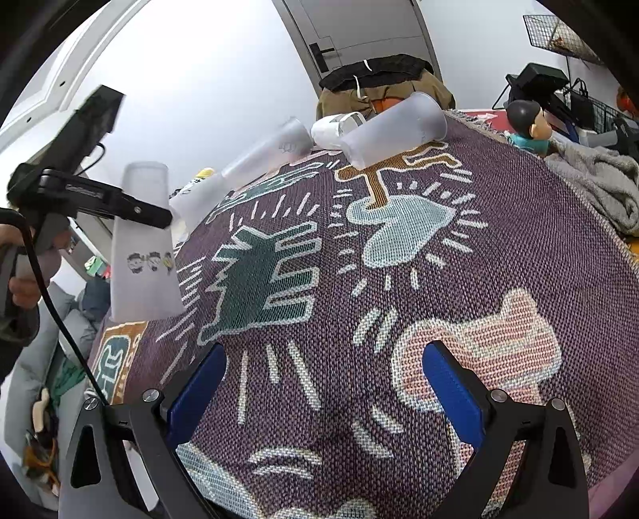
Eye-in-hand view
The distance between the camera and the spot at column 491, row 376 comes out to 11 cm.
The range from the camera to the wall @ column 193, row 86 is 125 cm.
The spot at column 491, row 376 lies at a distance from the wall @ column 193, row 86 of about 215 cm.
Comparing the spot at column 135, row 315 with the spot at column 521, row 369, the object at greater depth is the spot at column 135, row 315.
The distance between the lens and the spot at column 234, row 101 is 139 cm.
In the depth comparison of the spot at column 403, row 301 and the spot at column 273, row 81, the closer one is the spot at column 403, row 301.
The spot at column 288, row 382 lies at roughly 16 cm from the camera.
